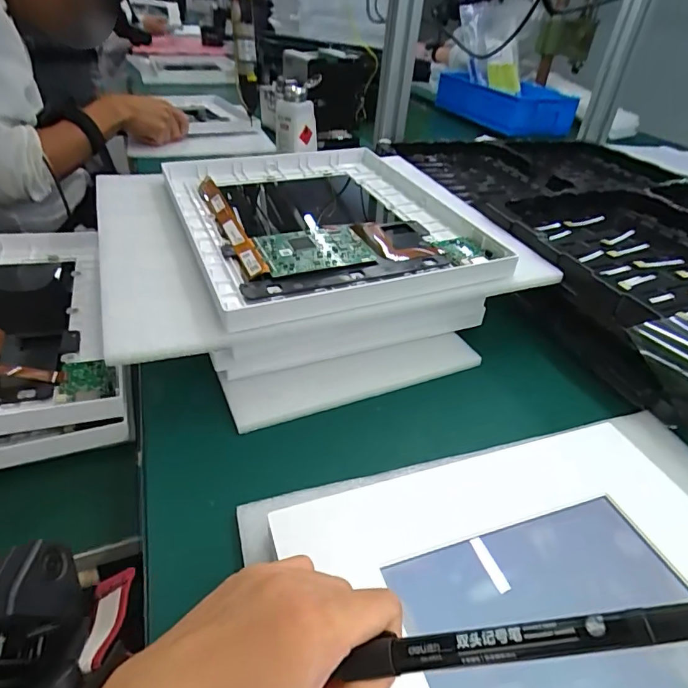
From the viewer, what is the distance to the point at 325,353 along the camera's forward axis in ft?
1.362

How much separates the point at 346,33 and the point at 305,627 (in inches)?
62.88

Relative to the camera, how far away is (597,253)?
1.644ft

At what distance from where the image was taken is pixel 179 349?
1.061 ft

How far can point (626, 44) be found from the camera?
35.29 inches

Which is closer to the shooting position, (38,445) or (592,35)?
(38,445)

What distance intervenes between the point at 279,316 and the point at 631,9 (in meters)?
0.948

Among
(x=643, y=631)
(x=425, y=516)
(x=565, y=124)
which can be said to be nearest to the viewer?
(x=643, y=631)

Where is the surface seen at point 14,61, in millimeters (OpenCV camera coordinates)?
(-482, -413, 712)

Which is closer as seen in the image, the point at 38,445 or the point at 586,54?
the point at 38,445

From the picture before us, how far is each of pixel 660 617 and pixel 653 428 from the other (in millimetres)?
286

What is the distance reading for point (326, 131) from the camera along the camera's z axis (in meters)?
1.016

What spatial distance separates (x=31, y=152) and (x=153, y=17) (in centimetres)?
172.8

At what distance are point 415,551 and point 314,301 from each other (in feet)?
0.584

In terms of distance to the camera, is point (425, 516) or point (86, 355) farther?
point (86, 355)

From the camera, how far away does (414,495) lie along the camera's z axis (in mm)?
287

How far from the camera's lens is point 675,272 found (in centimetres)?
48.3

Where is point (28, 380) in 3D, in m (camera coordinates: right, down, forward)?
(-0.244, 0.029, 0.376)

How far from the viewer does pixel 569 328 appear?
0.458 meters

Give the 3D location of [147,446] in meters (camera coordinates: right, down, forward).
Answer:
(-0.142, 0.074, 0.352)

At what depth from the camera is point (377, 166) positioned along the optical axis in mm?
611

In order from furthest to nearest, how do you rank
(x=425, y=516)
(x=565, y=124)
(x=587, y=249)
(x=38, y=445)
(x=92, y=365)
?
(x=565, y=124), (x=587, y=249), (x=92, y=365), (x=38, y=445), (x=425, y=516)

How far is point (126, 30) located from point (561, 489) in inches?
44.24
